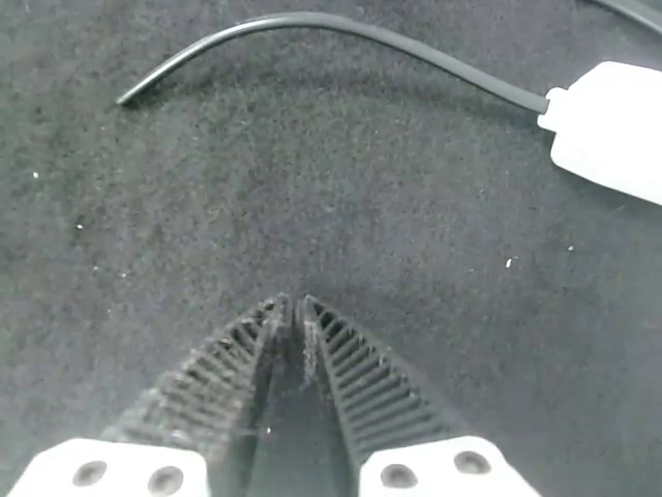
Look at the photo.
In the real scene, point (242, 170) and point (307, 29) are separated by 4.8 cm, point to point.
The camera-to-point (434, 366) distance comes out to 14.0 cm.
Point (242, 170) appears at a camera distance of 14.2 cm.
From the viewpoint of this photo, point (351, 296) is 14.0 cm away.
